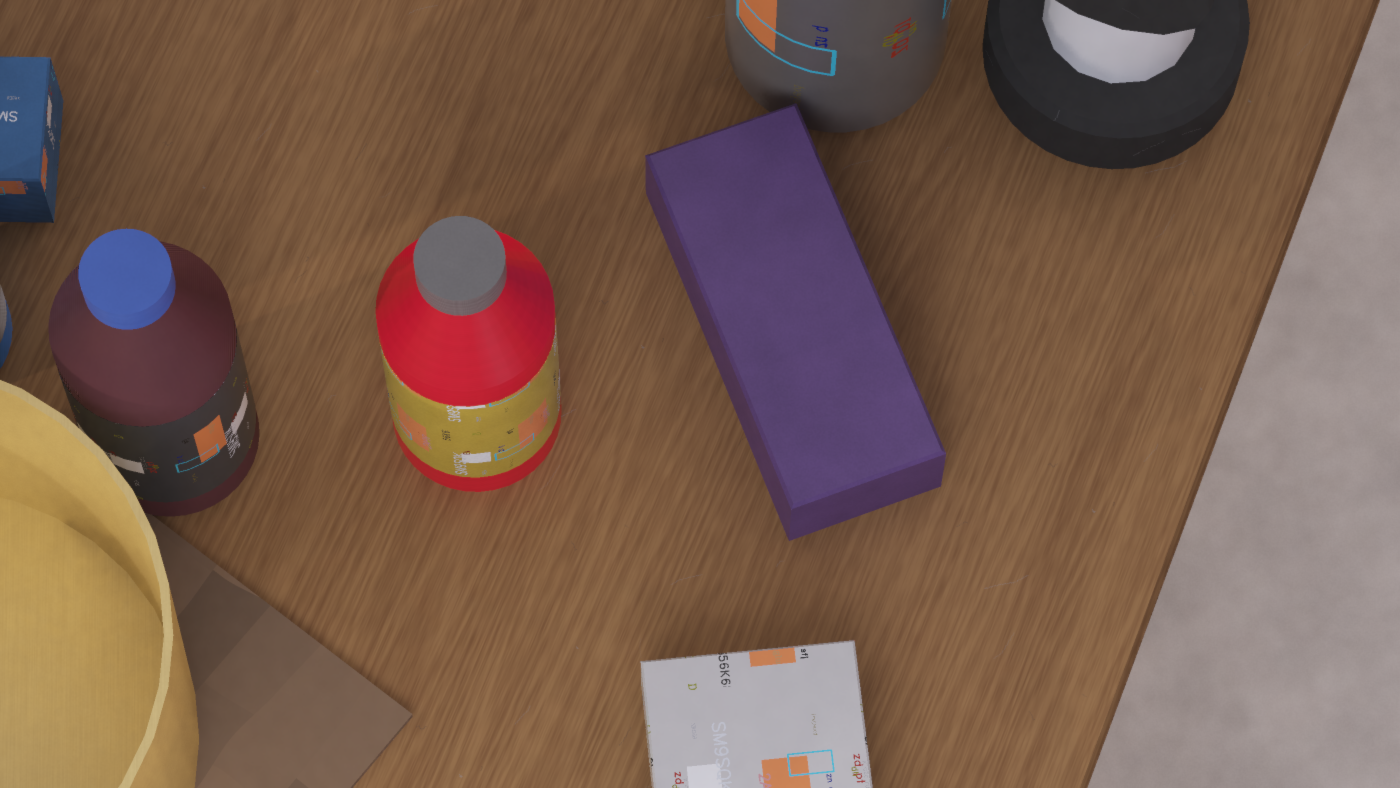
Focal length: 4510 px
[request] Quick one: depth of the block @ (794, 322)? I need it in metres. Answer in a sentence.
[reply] It's roughly 1.57 m from the lens.
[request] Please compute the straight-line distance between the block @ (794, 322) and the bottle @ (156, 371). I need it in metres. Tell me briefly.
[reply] Somewhere around 0.23 m.
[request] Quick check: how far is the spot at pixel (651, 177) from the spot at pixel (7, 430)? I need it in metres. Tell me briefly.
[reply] approx 0.25 m
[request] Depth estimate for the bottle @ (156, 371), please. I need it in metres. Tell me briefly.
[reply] Roughly 1.48 m from the viewpoint.
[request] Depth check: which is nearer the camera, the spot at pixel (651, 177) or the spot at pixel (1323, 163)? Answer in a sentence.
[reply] The spot at pixel (651, 177) is the nearer one.
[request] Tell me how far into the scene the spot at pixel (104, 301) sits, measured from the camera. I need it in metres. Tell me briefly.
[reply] 1.45 m or so.
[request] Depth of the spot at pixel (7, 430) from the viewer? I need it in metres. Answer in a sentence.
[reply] It's about 1.51 m away.
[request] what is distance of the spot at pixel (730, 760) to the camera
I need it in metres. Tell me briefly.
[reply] About 1.53 m from the camera.
